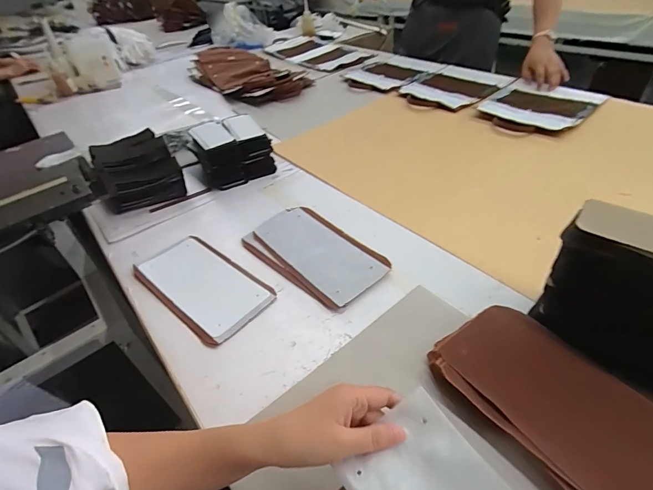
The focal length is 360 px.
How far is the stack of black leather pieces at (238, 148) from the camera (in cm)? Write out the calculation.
Edges: (199, 162), (270, 139)
Actual span ≈ 18.2 cm
Apparent span = √((270 - 199)² + (162 - 139)²) = 75 px
Depth = focal length · actual span / apparent span = 360 · 18.2 / 75 = 87.4 cm
